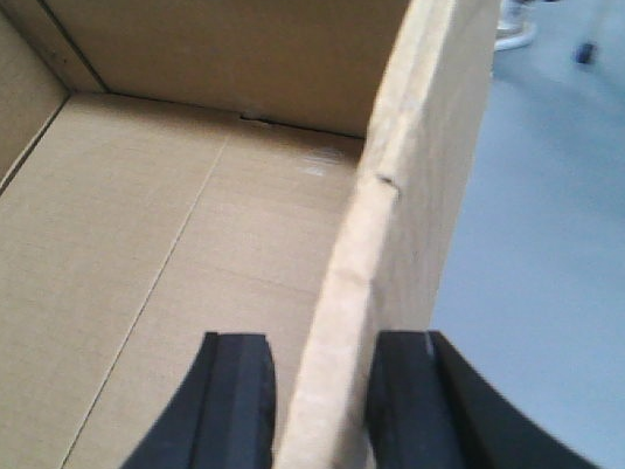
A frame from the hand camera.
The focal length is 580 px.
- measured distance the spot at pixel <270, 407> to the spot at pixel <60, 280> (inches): 10.2
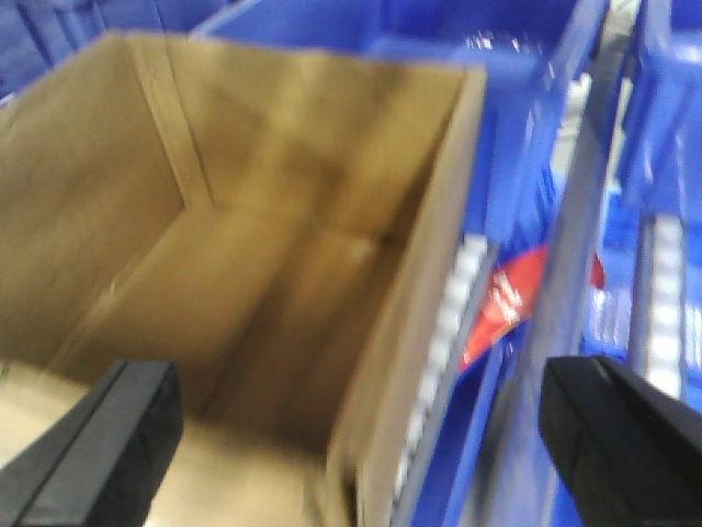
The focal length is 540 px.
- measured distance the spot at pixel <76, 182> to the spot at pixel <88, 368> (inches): 5.9
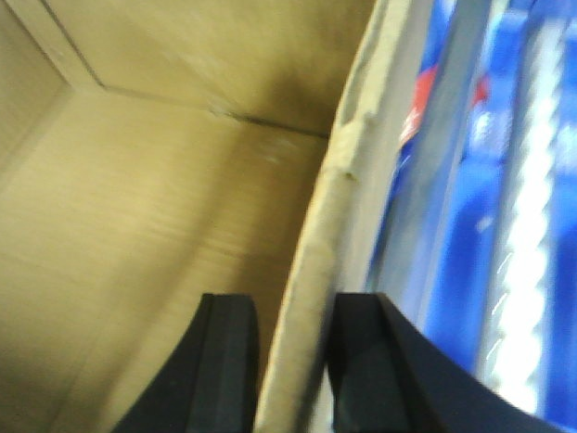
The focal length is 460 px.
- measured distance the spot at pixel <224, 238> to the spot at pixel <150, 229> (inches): 2.1
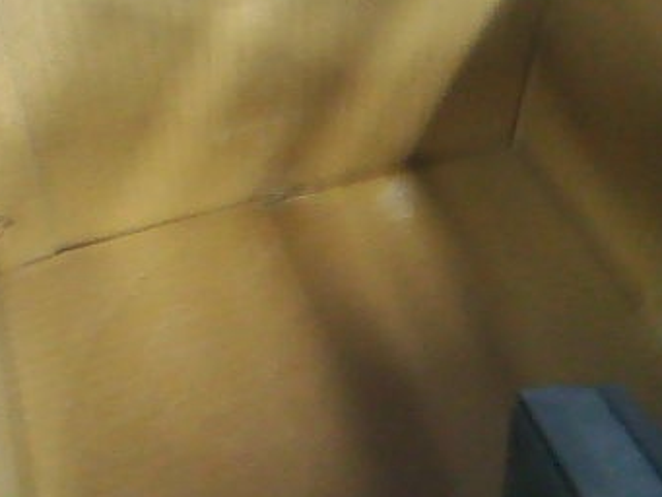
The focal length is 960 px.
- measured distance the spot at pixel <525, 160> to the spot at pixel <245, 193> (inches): 6.1
